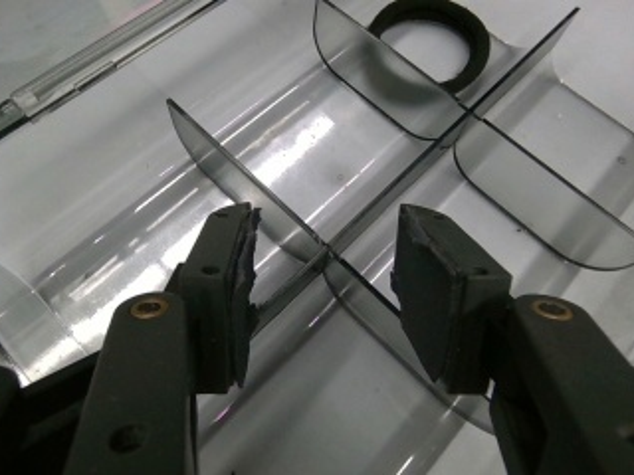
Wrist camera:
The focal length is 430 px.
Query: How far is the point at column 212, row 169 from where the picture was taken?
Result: 12.4 cm.
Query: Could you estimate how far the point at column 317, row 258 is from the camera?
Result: Around 10.1 cm.
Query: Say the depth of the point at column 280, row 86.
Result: Its depth is about 14.8 cm.
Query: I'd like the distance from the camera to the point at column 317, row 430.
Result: Maybe 10.9 cm.
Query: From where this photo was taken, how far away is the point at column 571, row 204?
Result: About 11.7 cm.
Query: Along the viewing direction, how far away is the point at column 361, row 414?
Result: Somewhere near 11.2 cm.
